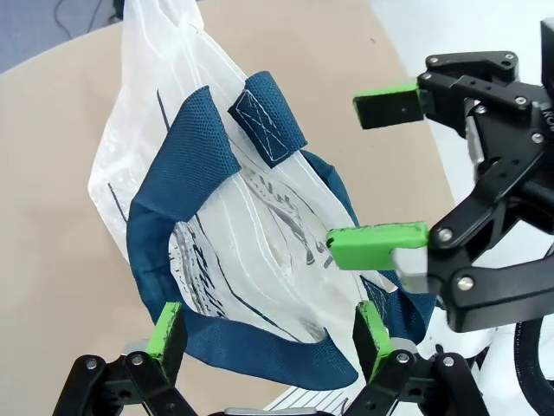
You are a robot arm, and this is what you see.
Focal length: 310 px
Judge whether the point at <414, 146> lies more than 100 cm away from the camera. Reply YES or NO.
NO
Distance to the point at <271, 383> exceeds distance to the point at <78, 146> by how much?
~13 cm
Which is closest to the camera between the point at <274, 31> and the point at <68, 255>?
The point at <68, 255>
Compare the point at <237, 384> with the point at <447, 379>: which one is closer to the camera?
The point at <447, 379>
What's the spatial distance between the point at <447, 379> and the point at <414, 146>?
~64 cm
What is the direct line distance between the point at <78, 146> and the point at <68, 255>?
~13 cm
